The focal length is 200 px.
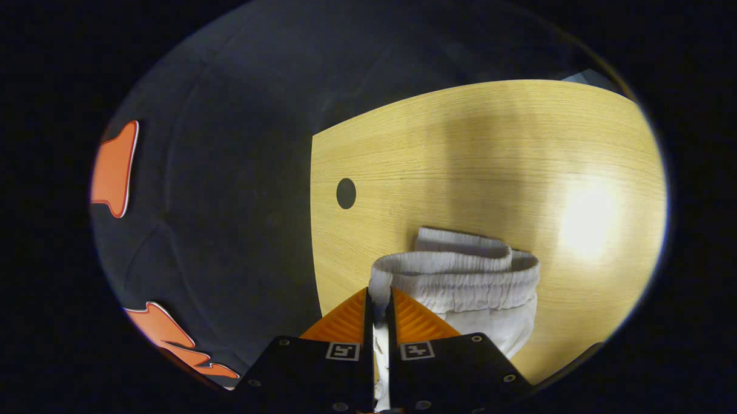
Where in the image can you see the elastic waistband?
[464, 276]

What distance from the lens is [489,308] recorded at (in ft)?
0.401

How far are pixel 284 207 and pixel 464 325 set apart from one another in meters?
0.358

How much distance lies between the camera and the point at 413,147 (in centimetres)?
22.5

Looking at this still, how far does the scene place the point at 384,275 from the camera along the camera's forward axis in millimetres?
139

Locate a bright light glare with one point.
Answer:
(586, 215)

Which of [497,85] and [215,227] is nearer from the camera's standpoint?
[497,85]

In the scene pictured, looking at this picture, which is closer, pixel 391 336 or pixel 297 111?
pixel 391 336

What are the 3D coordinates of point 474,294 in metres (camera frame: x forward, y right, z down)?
(0.129, 0.088, 0.083)

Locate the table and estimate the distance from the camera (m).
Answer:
(470, 155), 0.174 m

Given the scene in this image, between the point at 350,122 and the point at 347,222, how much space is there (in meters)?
0.202

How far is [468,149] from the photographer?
0.574ft

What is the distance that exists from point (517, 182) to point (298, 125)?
0.405m

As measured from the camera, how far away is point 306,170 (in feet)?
1.327

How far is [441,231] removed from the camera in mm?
192

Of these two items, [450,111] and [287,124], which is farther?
[287,124]

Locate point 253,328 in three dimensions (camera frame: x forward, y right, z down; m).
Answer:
(0.255, -0.229, 0.270)

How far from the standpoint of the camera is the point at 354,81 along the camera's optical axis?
0.355m

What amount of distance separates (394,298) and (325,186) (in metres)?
0.294

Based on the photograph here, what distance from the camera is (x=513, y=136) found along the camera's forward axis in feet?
0.450
